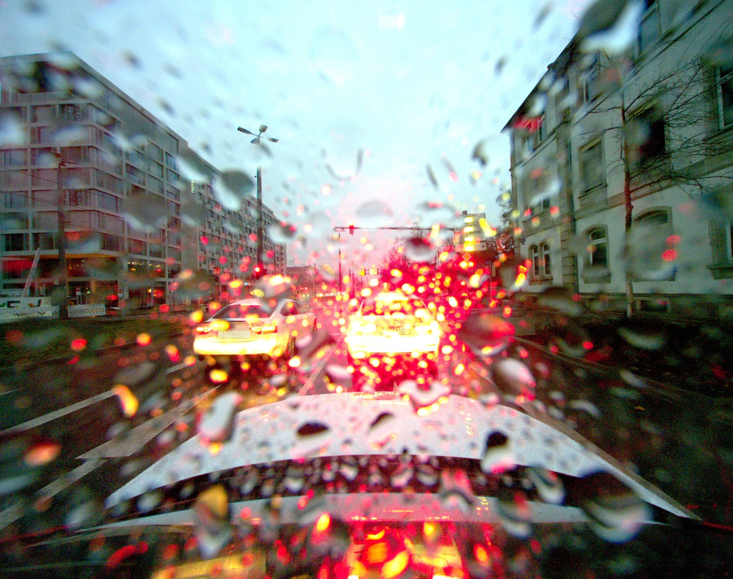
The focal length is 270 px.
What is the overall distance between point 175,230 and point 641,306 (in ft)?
229

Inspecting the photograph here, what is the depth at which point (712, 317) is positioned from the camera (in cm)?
785

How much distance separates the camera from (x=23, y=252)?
3997cm

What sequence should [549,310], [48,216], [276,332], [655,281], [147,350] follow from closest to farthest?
[276,332]
[147,350]
[655,281]
[549,310]
[48,216]

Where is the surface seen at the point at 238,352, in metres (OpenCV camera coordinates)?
(-2.47, 1.18, 5.10)

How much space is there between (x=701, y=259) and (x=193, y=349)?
13657 mm

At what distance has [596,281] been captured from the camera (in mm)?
12105

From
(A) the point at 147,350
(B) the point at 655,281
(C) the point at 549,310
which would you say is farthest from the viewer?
(C) the point at 549,310

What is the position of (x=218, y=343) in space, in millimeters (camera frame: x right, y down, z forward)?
(-2886, 1026, 5166)

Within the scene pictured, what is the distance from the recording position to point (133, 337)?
30.5ft

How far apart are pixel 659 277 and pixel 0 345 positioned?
2222cm

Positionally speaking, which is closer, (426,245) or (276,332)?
(276,332)

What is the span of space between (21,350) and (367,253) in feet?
206

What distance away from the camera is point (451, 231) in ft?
53.7

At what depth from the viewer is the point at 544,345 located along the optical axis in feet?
22.9

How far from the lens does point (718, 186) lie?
764 centimetres

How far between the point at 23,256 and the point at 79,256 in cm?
627

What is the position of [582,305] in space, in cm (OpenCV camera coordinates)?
(987, 80, 1287)

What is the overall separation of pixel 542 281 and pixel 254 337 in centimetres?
1600

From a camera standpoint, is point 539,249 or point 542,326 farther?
point 539,249

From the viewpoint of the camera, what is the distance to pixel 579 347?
6.15 meters

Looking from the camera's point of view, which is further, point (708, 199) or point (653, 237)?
point (653, 237)

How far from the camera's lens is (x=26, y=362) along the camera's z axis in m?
5.77
